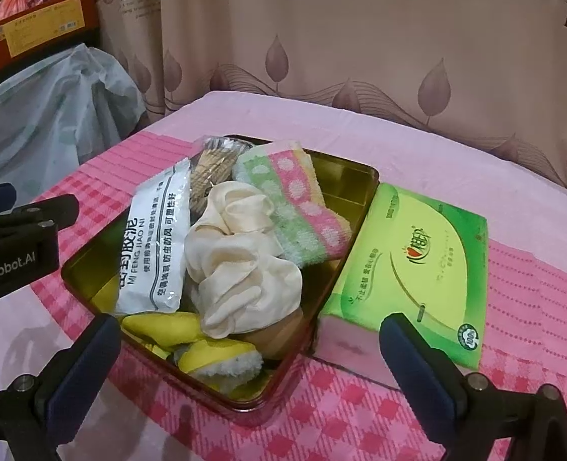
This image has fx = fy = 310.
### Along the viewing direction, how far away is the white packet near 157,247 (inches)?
about 7.4 in

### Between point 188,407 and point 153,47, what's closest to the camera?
point 188,407

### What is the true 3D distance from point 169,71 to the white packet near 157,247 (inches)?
about 18.9 in

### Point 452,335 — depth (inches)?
about 5.4 in

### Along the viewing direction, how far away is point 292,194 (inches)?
about 9.3 in

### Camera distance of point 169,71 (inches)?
about 20.4 in

